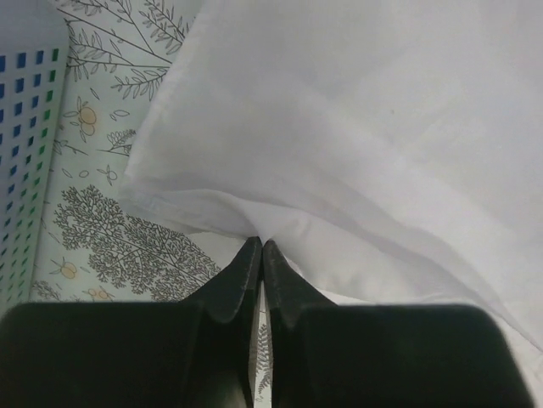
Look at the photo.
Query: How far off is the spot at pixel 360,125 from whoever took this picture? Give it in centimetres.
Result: 16.2 centimeters.
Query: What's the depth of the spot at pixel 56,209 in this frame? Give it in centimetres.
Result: 22.2 centimeters.
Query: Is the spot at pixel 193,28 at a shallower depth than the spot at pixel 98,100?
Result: Yes.
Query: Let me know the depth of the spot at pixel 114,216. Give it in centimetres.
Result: 21.5 centimeters.
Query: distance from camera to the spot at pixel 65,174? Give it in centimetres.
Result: 21.0 centimeters.
